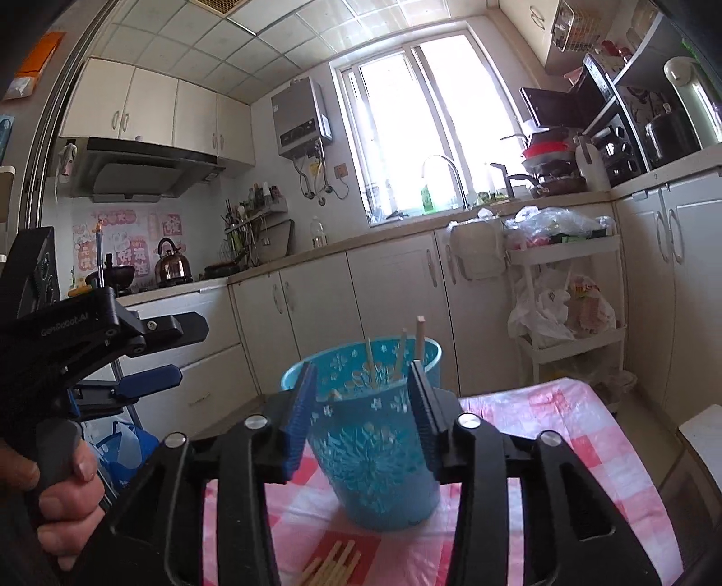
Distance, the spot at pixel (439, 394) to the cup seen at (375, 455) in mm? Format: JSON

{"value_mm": 108}

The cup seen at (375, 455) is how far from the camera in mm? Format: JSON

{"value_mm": 171}

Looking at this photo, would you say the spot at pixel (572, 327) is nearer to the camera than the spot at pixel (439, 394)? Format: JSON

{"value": false}

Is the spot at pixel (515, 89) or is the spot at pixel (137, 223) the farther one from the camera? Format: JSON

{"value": "spot at pixel (137, 223)"}

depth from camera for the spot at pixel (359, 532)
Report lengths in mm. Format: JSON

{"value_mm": 196}

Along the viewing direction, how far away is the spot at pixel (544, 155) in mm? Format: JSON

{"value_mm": 920}

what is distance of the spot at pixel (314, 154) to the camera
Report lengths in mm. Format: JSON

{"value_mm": 1678}

